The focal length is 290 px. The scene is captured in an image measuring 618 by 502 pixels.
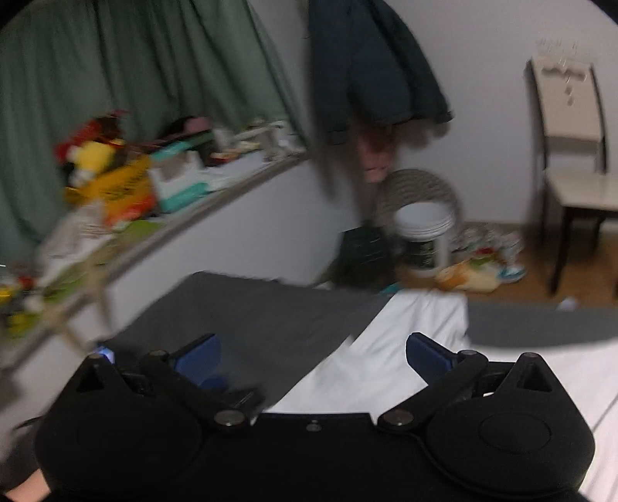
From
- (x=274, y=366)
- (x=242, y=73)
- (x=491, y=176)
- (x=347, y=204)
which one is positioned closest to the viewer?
(x=274, y=366)

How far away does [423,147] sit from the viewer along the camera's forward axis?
1.239 meters

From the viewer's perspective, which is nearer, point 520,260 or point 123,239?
point 123,239

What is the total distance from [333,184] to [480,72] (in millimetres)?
905

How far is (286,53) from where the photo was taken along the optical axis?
0.961 m

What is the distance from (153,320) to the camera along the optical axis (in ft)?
1.852

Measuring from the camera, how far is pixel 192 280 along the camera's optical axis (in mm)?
679

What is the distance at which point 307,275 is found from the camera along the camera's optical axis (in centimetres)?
122.1

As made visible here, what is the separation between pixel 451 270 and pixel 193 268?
3.115 ft

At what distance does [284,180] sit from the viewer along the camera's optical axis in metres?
1.055

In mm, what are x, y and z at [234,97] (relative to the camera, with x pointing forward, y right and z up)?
(1038, -340, 732)

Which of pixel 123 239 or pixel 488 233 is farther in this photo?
pixel 488 233

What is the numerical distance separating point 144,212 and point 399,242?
3.300 ft

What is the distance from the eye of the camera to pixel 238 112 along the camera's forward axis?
3.516ft

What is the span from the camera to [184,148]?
0.754 m

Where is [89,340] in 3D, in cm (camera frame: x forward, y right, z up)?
(48.8, -50.7, -16.2)

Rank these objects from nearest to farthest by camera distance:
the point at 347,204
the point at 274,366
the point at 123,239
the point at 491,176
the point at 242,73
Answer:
the point at 274,366 → the point at 123,239 → the point at 242,73 → the point at 491,176 → the point at 347,204

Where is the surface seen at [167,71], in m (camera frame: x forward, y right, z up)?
(1.010, -0.711, 0.956)

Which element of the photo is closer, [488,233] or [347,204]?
[488,233]

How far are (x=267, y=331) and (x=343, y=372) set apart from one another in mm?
162

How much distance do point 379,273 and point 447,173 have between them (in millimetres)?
641

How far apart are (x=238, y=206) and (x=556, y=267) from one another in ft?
3.782

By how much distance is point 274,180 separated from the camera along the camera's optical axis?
101.3 centimetres
